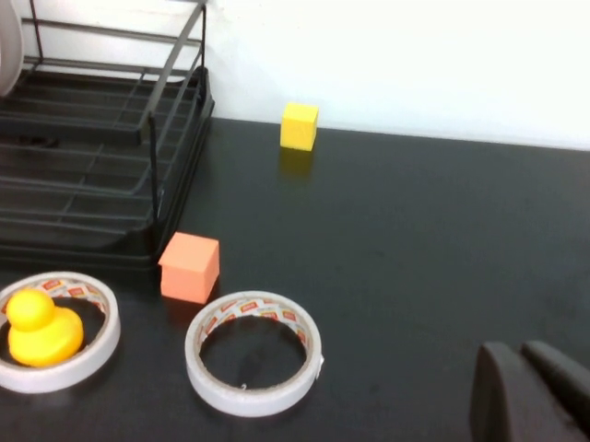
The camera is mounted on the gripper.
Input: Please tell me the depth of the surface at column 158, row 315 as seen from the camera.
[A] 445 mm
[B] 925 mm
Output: [A] 445 mm
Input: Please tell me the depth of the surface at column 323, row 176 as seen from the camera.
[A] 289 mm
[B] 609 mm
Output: [B] 609 mm
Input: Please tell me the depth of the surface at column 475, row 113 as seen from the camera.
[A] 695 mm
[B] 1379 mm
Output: [A] 695 mm
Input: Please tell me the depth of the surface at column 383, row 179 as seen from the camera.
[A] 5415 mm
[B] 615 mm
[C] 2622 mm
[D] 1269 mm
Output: [B] 615 mm
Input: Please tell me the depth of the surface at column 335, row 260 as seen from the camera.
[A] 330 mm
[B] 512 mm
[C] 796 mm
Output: [B] 512 mm
